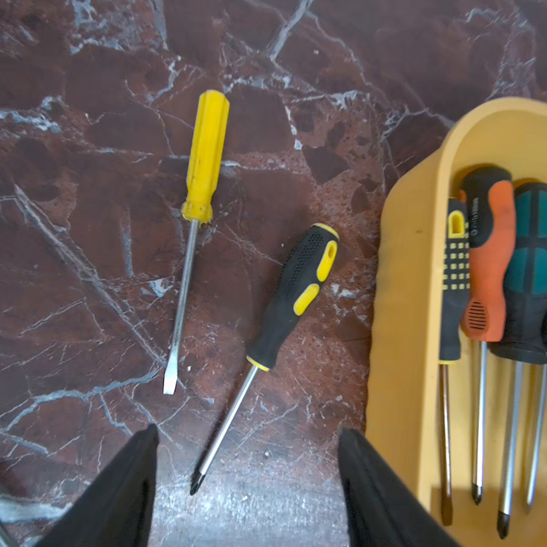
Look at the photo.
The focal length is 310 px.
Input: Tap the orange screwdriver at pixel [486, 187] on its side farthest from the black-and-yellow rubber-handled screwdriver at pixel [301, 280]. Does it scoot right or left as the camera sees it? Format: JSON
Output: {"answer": "left"}
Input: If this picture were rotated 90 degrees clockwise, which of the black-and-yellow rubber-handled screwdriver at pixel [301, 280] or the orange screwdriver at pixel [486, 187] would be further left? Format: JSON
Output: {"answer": "the black-and-yellow rubber-handled screwdriver"}
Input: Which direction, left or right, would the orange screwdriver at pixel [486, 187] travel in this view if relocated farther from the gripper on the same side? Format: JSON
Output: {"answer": "right"}
